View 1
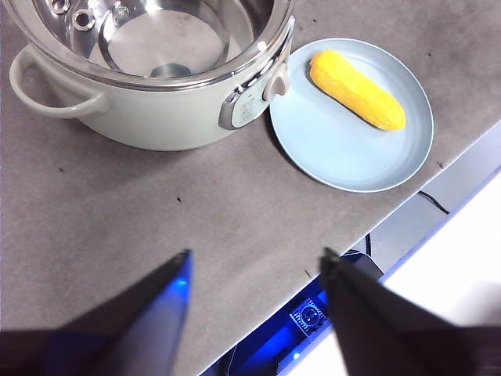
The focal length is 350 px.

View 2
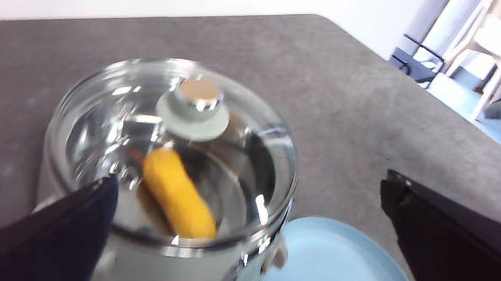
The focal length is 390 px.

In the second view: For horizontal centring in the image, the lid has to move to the right.
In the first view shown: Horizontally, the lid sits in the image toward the left.
